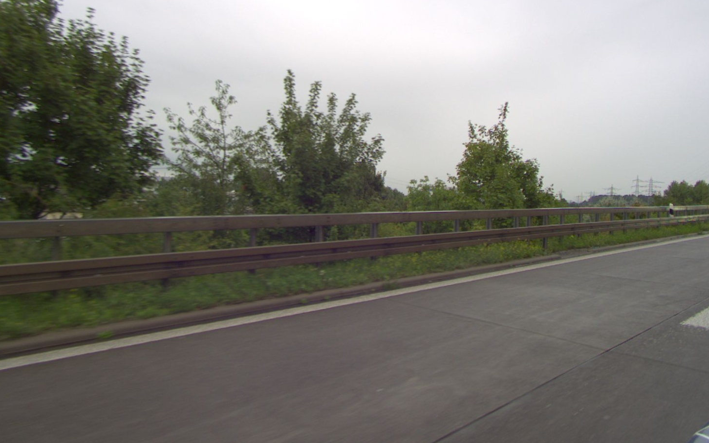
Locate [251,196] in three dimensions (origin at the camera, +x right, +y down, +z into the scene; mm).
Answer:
(-3152, -745, 14642)

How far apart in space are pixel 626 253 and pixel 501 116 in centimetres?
1149

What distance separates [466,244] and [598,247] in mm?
5481

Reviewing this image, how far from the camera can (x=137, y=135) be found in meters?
11.6

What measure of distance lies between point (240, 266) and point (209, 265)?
47 cm

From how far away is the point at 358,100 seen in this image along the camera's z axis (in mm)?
14228

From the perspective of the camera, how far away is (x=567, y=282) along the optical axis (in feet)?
29.0

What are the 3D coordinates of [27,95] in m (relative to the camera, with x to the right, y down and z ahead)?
(-6.49, -2.40, 9.08)

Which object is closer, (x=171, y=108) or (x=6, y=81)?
(x=6, y=81)

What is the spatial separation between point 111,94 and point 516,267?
9965 mm

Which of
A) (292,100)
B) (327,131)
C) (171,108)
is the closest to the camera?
(327,131)

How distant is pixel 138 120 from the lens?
37.4ft

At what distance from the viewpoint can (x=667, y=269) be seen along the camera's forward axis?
10413 millimetres

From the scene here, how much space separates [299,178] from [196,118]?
14.8ft

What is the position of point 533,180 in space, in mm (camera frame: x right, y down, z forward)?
(8385, -1892, 23461)

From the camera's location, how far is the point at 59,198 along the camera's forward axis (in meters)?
9.75

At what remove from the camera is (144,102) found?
40.2 ft

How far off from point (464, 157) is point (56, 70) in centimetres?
2134

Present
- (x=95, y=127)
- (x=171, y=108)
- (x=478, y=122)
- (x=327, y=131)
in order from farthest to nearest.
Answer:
(x=478, y=122) → (x=171, y=108) → (x=327, y=131) → (x=95, y=127)

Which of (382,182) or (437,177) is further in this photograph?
(382,182)

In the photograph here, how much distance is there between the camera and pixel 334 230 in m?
14.5

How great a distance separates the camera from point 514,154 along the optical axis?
76.5ft

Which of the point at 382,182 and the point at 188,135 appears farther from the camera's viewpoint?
the point at 382,182
